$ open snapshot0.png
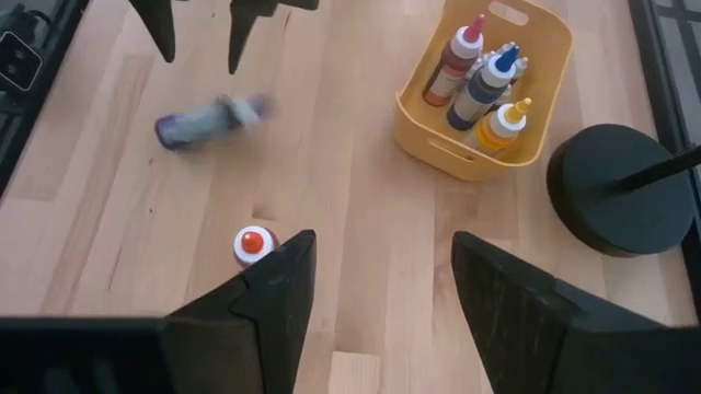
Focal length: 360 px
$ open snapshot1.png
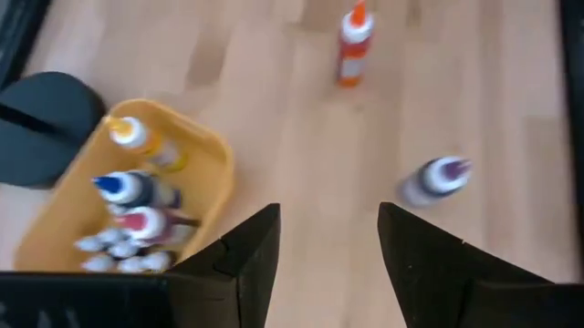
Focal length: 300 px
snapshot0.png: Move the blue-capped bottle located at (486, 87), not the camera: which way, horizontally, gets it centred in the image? left
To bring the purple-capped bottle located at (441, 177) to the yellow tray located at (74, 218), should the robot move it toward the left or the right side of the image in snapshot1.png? left
